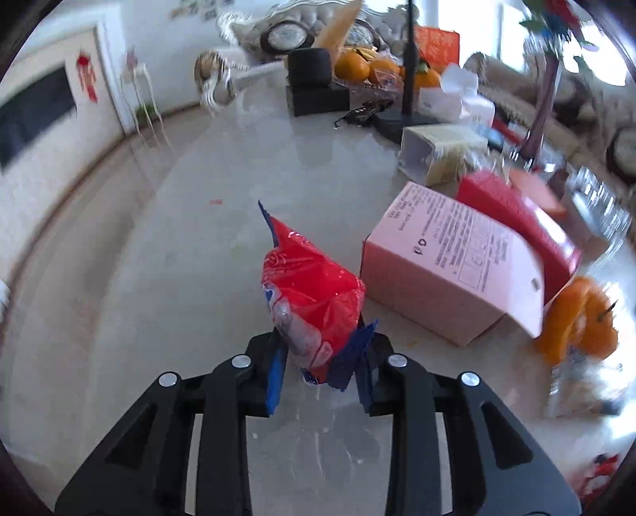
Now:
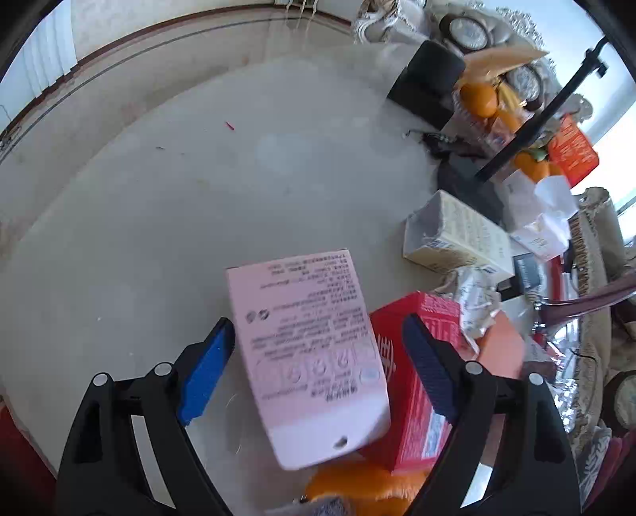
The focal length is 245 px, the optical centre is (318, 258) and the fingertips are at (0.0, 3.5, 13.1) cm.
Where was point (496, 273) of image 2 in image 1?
[480, 145]
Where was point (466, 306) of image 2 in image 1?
[488, 171]
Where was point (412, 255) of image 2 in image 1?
[428, 180]
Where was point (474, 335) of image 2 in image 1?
[507, 186]
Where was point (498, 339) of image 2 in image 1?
[520, 181]
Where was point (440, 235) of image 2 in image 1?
[434, 146]
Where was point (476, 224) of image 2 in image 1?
[440, 130]
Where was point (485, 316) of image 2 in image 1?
[501, 172]
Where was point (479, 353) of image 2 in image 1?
[521, 195]
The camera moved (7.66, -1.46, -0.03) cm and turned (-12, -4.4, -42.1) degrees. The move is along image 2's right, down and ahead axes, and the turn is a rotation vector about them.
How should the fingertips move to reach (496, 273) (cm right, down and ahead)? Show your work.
Match in image 1: (480, 145)
Lens distortion: too large to triangulate
Estimated depth: about 16.6 cm
Right of the camera: about 15.1 cm
Down from the camera: about 1.3 cm
From the fingertips = (right, down, depth) - fingertips = (15.1, 1.3, 16.6) - (0.0, 3.5, 13.1) = (15.1, -2.2, 3.5) cm
Is that point where the fingertips would close? no
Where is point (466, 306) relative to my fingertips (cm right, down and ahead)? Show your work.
Match in image 1: (488, 171)
Lens distortion: too large to triangulate
Estimated depth: about 14.3 cm
Right of the camera: about 10.1 cm
Down from the camera: about 3.3 cm
From the fingertips = (right, down, depth) - fingertips = (10.1, 3.3, 14.3) - (0.0, 3.5, 13.1) = (10.1, -0.2, 1.2) cm
Is that point where the fingertips would close? no
